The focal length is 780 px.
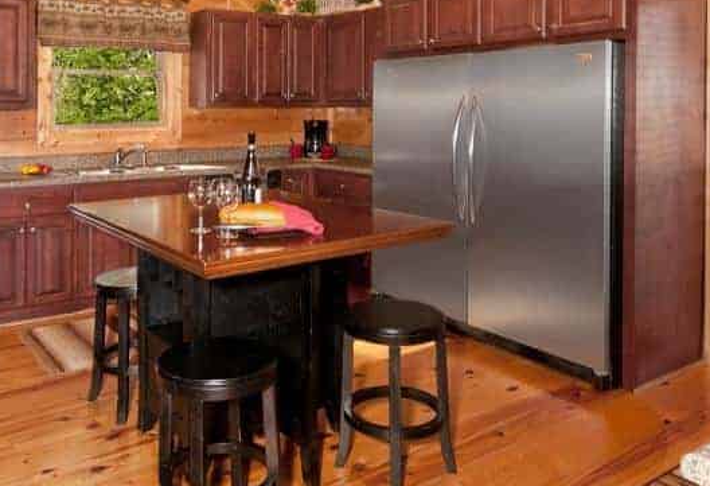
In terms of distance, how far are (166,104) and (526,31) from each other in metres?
2.81

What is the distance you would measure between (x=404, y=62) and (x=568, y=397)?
204cm

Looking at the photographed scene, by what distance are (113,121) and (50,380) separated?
2.27 m

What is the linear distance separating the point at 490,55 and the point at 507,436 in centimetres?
187

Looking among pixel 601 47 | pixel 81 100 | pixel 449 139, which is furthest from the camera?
pixel 81 100

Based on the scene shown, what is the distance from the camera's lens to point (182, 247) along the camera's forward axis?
219 cm

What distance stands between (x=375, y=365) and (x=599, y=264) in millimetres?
1182

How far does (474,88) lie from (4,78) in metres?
2.75

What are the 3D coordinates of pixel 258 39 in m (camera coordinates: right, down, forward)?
(-0.70, -1.48, 5.51)

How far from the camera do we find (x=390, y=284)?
4785 millimetres

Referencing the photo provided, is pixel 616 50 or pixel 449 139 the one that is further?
pixel 449 139

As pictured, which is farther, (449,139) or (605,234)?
(449,139)

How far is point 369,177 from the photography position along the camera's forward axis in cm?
517

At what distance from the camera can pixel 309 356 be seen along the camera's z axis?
8.87ft

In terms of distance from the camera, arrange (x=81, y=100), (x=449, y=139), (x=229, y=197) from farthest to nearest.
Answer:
(x=81, y=100) → (x=449, y=139) → (x=229, y=197)

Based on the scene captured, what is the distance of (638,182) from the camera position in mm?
3515

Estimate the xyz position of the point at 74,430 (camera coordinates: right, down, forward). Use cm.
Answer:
(-112, 74, 310)

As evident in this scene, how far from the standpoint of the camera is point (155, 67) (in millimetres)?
5469

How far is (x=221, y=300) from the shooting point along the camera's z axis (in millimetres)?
2564

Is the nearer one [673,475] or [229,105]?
[673,475]

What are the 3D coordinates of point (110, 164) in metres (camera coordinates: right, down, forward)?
(-1.68, -0.54, 5.23)

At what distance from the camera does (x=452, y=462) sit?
279cm

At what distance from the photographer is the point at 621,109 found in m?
3.47
